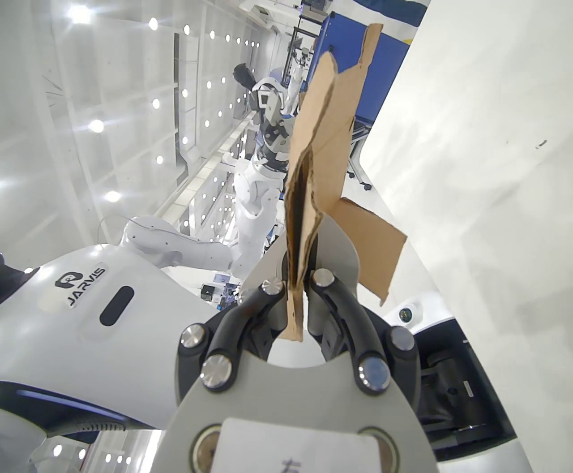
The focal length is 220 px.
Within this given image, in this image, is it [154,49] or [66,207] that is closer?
[66,207]

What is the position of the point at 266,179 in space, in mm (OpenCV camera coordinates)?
(-51, -99, 441)

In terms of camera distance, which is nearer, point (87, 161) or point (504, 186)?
point (504, 186)

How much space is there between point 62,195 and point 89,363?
4.773 metres

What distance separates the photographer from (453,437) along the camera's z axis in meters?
0.517

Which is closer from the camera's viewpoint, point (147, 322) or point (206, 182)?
point (147, 322)

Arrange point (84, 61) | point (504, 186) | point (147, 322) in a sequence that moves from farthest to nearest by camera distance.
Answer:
1. point (84, 61)
2. point (147, 322)
3. point (504, 186)

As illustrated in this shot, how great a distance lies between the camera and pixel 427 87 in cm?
43.8

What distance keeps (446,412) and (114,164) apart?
5.549 metres

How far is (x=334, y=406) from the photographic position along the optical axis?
2.08 inches

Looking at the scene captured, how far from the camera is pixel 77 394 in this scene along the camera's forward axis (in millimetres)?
238

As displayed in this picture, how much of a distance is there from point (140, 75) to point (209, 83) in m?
2.227

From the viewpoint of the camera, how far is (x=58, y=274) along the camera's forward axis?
302mm

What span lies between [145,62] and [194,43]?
163.8 cm

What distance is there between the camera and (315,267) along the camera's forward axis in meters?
0.103

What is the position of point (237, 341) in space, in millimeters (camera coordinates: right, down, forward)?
(-17, 36, 68)

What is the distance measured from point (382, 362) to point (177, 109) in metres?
6.723

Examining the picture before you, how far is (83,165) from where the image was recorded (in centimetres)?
353.0

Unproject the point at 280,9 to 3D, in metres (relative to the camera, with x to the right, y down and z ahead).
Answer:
(-0.279, -4.896, 4.586)

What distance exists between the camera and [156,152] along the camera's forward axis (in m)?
5.045

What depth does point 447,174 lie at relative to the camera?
0.338 meters

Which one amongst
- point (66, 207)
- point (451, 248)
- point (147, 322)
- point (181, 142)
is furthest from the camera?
point (181, 142)

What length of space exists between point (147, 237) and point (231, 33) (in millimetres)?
7648
